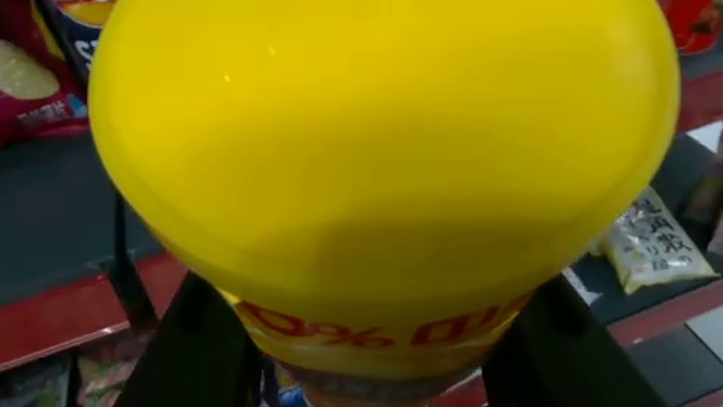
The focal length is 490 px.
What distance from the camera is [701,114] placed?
14.05 inches

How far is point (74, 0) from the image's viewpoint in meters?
0.200

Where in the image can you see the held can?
[386, 121]

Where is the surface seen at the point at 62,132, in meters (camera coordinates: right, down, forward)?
(-0.250, -0.059, 0.390)

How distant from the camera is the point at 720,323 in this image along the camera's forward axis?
1.186 m

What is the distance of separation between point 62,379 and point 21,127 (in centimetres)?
44.7

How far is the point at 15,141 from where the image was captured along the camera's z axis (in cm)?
39.0

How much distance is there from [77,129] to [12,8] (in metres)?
0.109

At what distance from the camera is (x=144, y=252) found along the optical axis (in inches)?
10.99

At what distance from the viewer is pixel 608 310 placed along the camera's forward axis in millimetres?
697

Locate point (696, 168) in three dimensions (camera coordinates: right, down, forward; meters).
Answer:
(0.531, -0.056, 0.810)

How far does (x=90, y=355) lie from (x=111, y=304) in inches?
19.63

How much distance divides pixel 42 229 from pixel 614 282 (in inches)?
28.13

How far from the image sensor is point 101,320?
0.906 ft

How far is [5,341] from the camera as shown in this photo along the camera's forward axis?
267 mm
